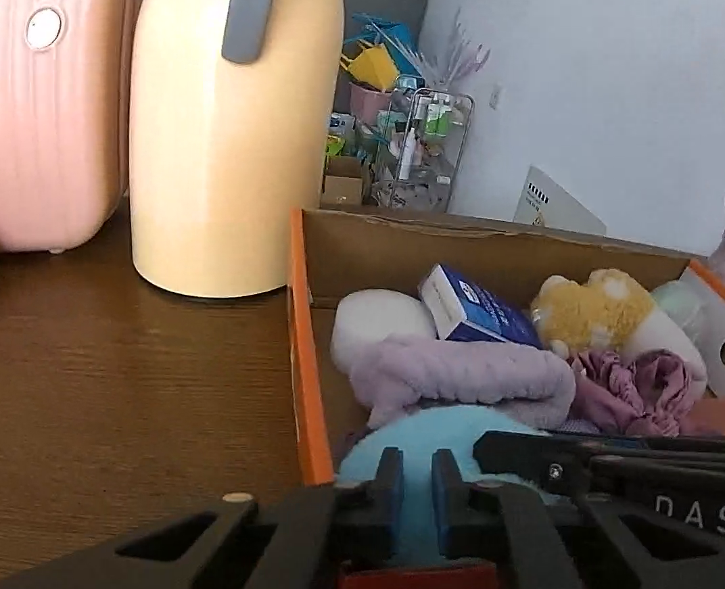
Seen from the camera, the surface at (128, 92) lies at a depth of 30cm.
A string stretched from the surface at (128, 92) to the surface at (155, 120) would measure 6cm.
The distance from the camera to the surface at (52, 493) is 18cm.
The estimated distance from the surface at (52, 493) to the surface at (192, 138) is 20cm.
From where the picture was taken, the surface at (541, 525) is about 8cm away.
Straight-line distance, the surface at (619, 191) to the surface at (425, 560): 114cm.
The surface at (425, 560) appears at a camera distance of 12cm.
